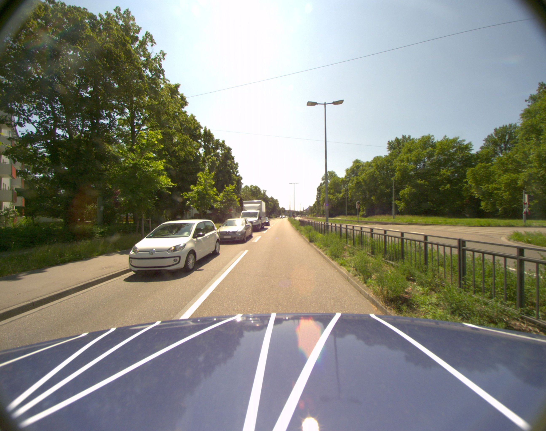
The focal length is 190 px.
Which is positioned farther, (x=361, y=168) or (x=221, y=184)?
(x=361, y=168)

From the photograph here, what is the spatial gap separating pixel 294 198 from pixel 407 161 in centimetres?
3925

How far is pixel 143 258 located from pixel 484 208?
5622 centimetres

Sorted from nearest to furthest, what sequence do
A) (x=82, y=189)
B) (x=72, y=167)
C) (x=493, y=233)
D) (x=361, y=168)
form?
(x=72, y=167)
(x=82, y=189)
(x=493, y=233)
(x=361, y=168)

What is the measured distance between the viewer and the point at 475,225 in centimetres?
2010

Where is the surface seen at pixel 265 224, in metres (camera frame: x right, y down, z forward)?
(-1.12, 0.94, 26.10)

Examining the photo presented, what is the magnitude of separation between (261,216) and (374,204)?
55505 mm

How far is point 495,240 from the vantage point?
446 inches

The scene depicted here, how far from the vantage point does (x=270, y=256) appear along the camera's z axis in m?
7.77

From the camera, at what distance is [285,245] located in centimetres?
1054

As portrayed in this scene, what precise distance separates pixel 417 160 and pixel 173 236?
2605 inches

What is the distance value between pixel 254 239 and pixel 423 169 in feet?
194

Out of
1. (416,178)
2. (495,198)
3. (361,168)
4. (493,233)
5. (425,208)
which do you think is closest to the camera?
(493,233)

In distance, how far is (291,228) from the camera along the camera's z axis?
23.3 meters

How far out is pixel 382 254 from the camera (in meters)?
5.69

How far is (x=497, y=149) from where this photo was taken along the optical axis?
6651 centimetres

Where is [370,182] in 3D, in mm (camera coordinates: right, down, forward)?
(32137, -11671, 63733)

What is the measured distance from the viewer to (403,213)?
53892 mm

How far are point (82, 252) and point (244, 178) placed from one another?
122ft

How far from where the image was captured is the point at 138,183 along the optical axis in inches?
428

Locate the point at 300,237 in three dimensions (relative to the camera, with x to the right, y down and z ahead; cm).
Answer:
(196, 143, 1395)

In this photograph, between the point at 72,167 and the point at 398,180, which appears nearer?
the point at 72,167
